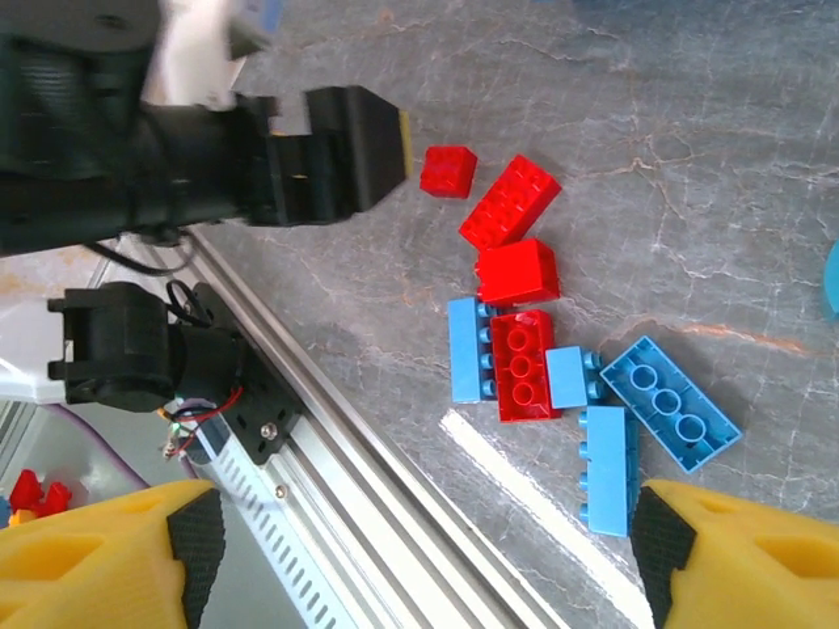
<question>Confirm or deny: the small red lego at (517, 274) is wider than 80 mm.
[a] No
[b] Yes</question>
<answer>a</answer>
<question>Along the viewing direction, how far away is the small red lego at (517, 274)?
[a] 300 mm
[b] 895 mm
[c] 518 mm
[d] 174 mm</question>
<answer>a</answer>
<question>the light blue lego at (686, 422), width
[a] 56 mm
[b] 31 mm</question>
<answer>b</answer>
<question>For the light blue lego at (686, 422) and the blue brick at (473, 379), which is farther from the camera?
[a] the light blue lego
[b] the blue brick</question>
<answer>b</answer>
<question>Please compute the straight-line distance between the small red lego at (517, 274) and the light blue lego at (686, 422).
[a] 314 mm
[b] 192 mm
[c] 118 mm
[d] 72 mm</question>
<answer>c</answer>
